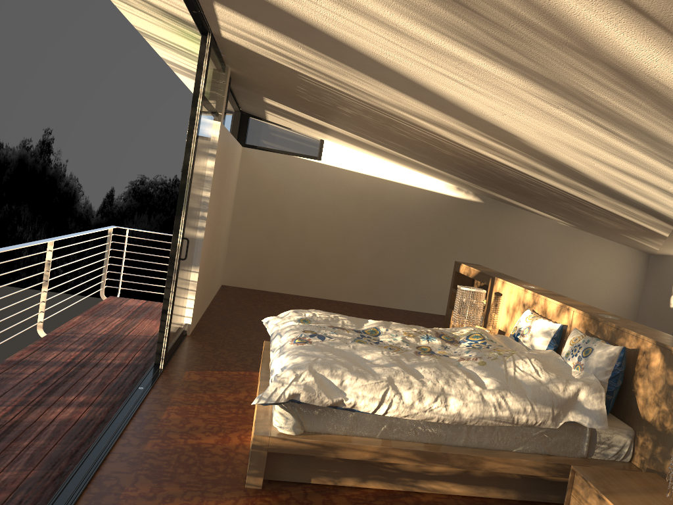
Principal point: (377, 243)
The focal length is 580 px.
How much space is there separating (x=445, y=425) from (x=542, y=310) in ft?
6.08

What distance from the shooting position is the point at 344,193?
8.45 meters

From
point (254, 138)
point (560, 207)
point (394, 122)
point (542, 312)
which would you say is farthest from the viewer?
point (254, 138)

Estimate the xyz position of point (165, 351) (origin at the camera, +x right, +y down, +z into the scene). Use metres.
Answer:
(-1.56, 0.79, 4.28)

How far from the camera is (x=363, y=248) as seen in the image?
858cm

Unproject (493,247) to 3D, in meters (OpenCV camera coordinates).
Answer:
(1.79, 0.06, 8.90)

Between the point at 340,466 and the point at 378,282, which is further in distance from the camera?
the point at 378,282

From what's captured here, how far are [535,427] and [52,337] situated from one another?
3735mm

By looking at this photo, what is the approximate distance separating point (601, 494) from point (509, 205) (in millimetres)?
6574

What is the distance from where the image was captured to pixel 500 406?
3089 millimetres

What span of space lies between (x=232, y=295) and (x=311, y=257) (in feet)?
4.41

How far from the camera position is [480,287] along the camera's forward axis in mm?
6650

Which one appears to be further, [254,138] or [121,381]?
[254,138]

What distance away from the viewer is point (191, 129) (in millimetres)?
4279

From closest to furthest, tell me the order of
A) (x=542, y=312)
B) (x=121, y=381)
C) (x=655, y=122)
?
(x=655, y=122), (x=121, y=381), (x=542, y=312)

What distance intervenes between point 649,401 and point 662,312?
20.8 ft

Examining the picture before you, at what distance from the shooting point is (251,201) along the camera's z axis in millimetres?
8249

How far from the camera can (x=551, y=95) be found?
304cm

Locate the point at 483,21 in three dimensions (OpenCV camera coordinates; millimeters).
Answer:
(439, -916, 2393)

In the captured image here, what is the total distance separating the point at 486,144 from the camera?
488cm

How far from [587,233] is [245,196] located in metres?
5.26

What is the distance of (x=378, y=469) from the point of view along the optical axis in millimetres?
3010

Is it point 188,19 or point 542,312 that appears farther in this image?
point 542,312
